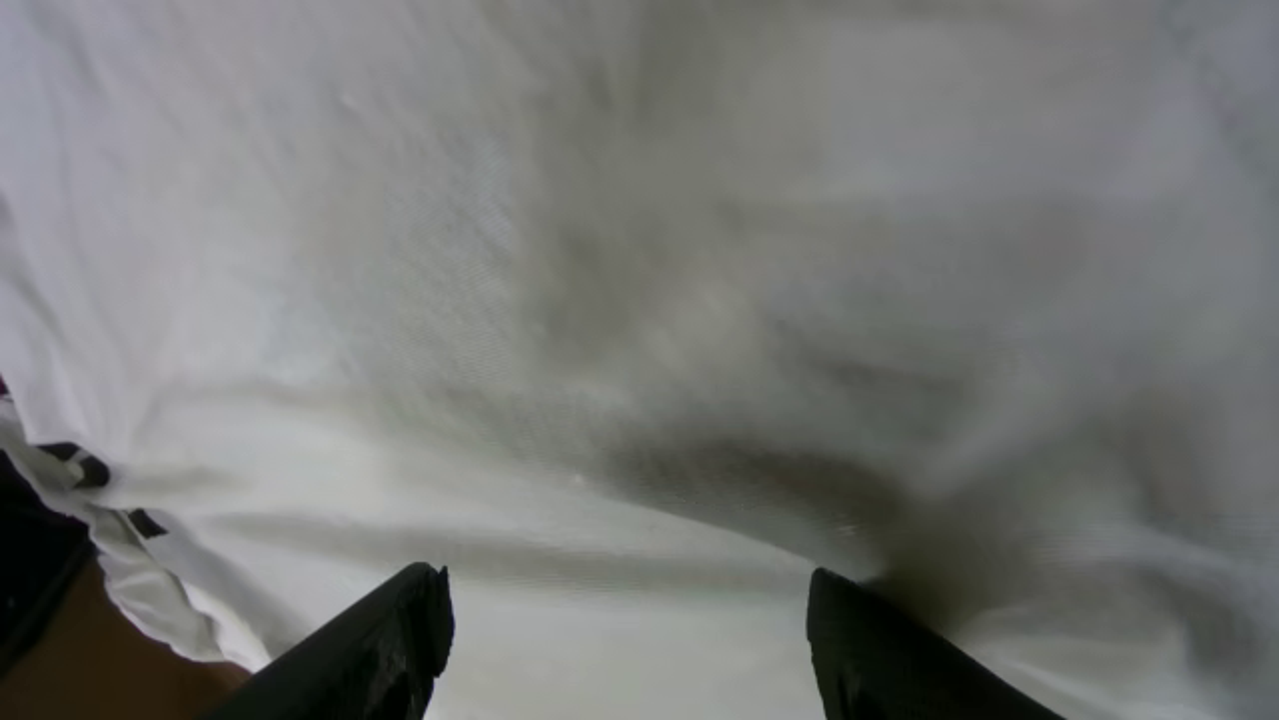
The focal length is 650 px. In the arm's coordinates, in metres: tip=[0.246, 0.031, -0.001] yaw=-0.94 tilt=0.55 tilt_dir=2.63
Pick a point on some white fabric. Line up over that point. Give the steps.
White fabric: pixel (620, 303)
Going straight down, the gripper lands at: (677, 525)
Offset right in the image ≈ -0.011 m
Offset up in the image ≈ 0.040 m
Image right, in the arm's axes = (cos(yaw), sin(yaw)) = (cos(-0.94), sin(-0.94)) = (0.590, -0.808)
Image up, in the arm's axes = (-sin(yaw), cos(yaw)) = (0.808, 0.590)
Move = offset right · image right + offset up · image up = -0.011 · (0.590, -0.808) + 0.040 · (0.808, 0.590) = (0.026, 0.032) m
Target = tip + move = (0.246, 0.031) + (0.026, 0.032) = (0.272, 0.063) m
Length of the move = √(0.026² + 0.032²) = 0.041 m
Lined up to begin with (within 0.02 m)? 0.041 ≥ 0.02, so no
